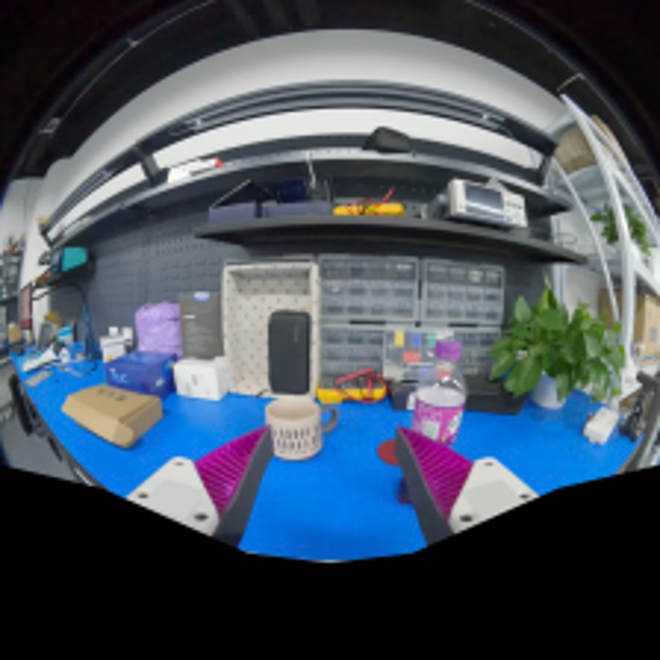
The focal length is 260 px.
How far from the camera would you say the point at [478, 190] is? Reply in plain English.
The depth is 0.443 metres.
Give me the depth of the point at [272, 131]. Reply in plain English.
The point at [272, 131] sits about 0.716 metres away.
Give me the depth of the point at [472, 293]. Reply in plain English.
Roughly 0.660 metres.
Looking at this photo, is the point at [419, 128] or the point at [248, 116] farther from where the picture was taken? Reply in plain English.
the point at [419, 128]
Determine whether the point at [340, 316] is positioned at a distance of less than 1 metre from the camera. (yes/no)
Yes.
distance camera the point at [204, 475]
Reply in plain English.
0.091 metres from the camera.
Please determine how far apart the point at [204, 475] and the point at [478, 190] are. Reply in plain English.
My estimate is 0.645 metres.
